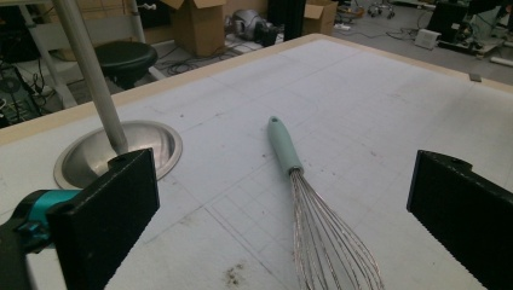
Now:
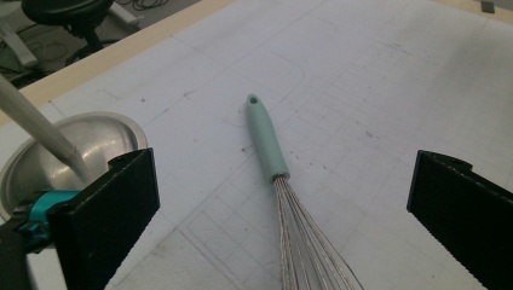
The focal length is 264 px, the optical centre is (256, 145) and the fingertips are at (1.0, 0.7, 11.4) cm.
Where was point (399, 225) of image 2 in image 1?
[401, 221]
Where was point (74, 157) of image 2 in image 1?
[122, 146]
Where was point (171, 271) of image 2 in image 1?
[195, 237]
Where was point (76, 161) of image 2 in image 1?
[124, 150]
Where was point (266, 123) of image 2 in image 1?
[285, 135]
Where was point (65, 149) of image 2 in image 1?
[120, 138]
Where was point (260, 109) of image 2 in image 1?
[280, 125]
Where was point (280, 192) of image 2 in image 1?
[295, 182]
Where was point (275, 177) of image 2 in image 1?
[291, 171]
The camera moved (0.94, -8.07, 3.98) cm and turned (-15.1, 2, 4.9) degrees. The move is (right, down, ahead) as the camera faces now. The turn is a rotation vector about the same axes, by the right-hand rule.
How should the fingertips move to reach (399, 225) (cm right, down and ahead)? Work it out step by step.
Match in image 1: (401, 221)
Lens distortion: small
Corrected for the turn = (401, 221) rotated by (15.1, -2, -4.9) degrees = (387, 137)
Shift in y = 137 − 225 = -88 px
Pixels from centre = 137 − 145 = -8 px
Depth = (focal length × move down − pixels from centre × move ahead) / shift = (264 × (-8.07) − (-8) × 3.98) / (-88) = (-2130.48 − (-31.84)) / (-88) = -2098.64 / (-88) = 23.8 cm
Right of the camera ≈ 13.0 cm
Down from the camera ≈ 7.4 cm
From the fingertips = (right, down, depth) − fingertips = (13.0, 7.4, 23.8) − (1.0, 0.7, 11.4) = (12.0, 6.7, 12.4) cm
Between the fingers? no
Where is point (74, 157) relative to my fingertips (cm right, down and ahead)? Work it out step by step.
Match in image 1: (122, 146)
Lens distortion: small
Corrected for the turn = (122, 146) rotated by (15.1, -2, -4.9) degrees = (104, 87)
Shift in y = 87 − 157 = -70 px
Pixels from centre = 87 − 145 = -58 px
Depth = (focal length × move down − pixels from centre × move ahead) / shift = (264 × (-8.07) − (-58) × 3.98) / (-70) = (-2130.48 − (-230.84)) / (-70) = -1899.64 / (-70) = 27.1 cm
Right of the camera ≈ -19.0 cm
Down from the camera ≈ 1.3 cm
From the fingertips = (right, down, depth) − fingertips = (-19.0, 1.3, 27.1) − (1.0, 0.7, 11.4) = (-20.0, 0.6, 15.7) cm
Between the fingers? no
